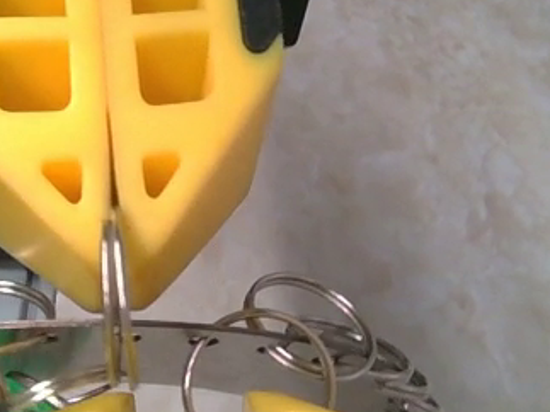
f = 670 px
Relative to the camera, the spot at pixel (283, 295) sits at a depth of 17.0 in.
From the viewpoint of this photo, the spot at pixel (65, 285) is 3.6 in away.
The estimated distance from the spot at pixel (537, 247) to the spot at pixel (109, 169) is 18.1 in.
Between the spot at pixel (286, 43) and the spot at pixel (109, 169), the one more in the foreground is the spot at pixel (109, 169).
